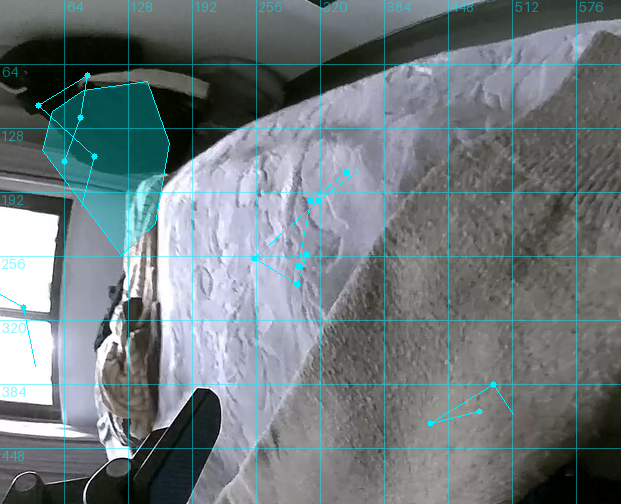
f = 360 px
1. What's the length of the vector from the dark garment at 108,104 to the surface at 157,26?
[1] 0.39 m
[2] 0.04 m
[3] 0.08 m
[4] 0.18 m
1
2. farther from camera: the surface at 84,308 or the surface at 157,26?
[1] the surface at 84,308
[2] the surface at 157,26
1
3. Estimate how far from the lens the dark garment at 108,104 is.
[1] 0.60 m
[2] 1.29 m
2
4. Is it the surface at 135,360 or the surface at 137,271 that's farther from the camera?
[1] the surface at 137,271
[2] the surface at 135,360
1
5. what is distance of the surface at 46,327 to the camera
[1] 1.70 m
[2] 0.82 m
1
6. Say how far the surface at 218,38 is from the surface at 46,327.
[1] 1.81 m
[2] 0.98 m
1
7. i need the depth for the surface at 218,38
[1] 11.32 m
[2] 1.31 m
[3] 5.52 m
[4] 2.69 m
2
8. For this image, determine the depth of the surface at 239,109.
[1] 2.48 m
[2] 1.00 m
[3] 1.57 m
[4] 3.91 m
3
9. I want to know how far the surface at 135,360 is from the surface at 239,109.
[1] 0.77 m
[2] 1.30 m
2
